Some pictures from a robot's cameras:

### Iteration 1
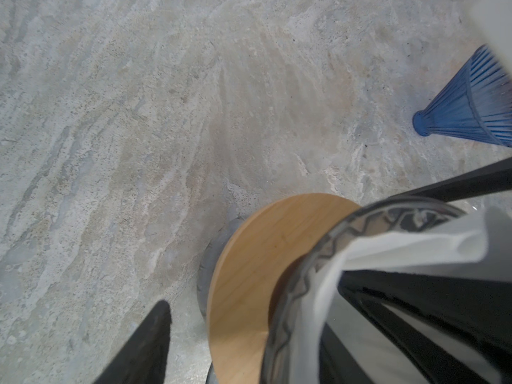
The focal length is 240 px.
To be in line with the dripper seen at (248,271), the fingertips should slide 0.9 cm to the right.

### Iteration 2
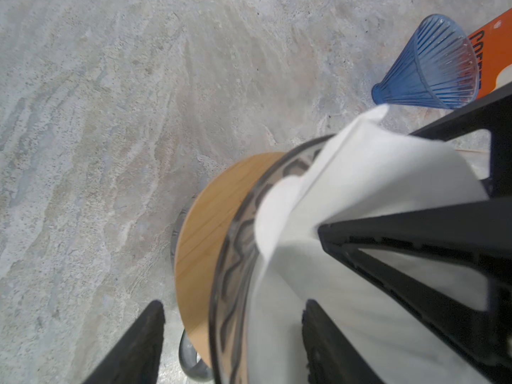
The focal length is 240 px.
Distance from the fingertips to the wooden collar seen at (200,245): 3.6 cm.

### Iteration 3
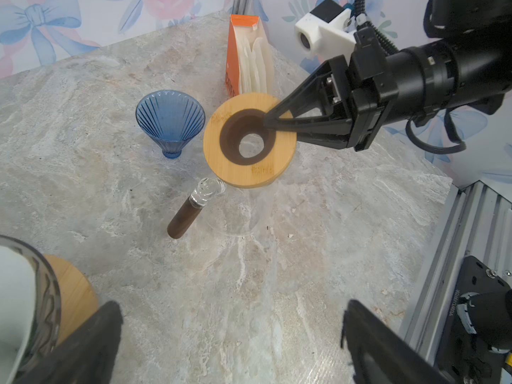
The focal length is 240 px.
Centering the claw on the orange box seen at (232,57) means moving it 0.4 cm to the right and 7.2 cm up.

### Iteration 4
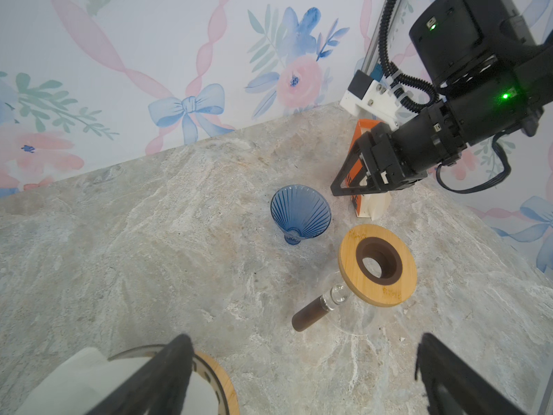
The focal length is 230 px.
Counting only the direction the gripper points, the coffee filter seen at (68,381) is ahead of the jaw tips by 1.7 cm.
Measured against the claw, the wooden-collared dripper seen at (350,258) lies right.

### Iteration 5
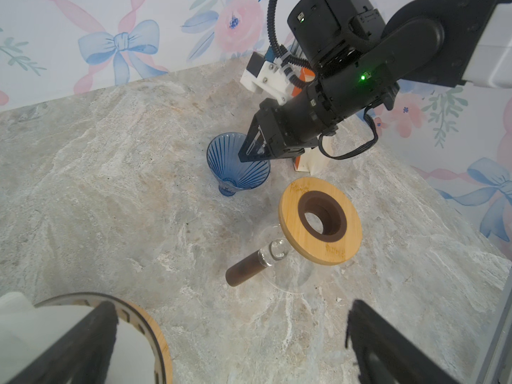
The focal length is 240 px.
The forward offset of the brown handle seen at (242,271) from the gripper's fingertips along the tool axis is 14.4 cm.

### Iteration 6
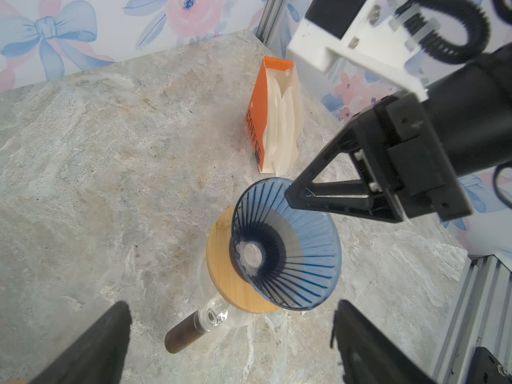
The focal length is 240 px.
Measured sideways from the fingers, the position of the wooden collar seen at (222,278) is 0.8 cm to the left.
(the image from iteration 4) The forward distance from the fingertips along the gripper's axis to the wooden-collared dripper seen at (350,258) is 16.6 cm.
